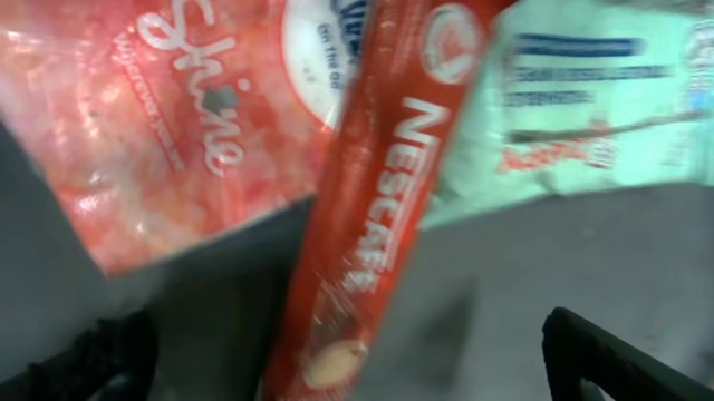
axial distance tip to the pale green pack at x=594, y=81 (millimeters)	32
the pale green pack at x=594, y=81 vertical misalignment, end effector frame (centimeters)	up 5.8
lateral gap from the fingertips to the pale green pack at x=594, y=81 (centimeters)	right 6.6
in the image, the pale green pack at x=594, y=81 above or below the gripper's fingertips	above
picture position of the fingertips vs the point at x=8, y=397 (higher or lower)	higher
